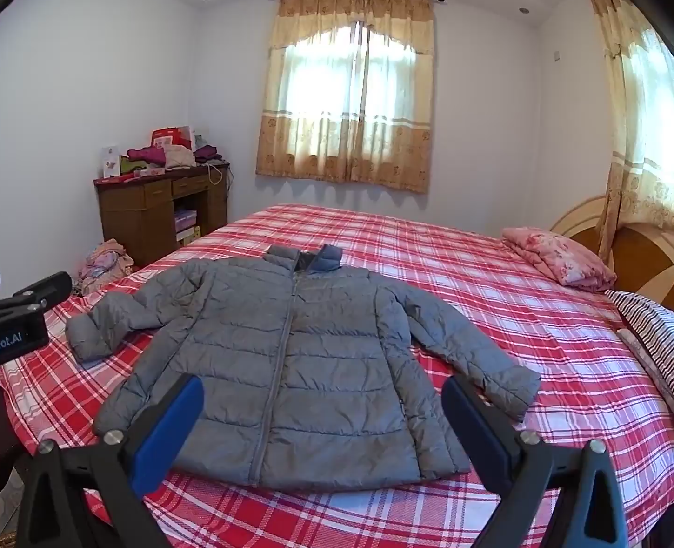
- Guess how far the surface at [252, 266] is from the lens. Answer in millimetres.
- 697 mm from the camera.
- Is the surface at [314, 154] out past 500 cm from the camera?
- no
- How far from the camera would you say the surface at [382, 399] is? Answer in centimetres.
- I'd say 32.9 cm.
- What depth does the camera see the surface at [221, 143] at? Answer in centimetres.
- Approximately 246.9 cm.
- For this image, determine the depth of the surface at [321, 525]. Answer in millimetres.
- 204 mm from the camera.
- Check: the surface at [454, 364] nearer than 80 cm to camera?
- yes
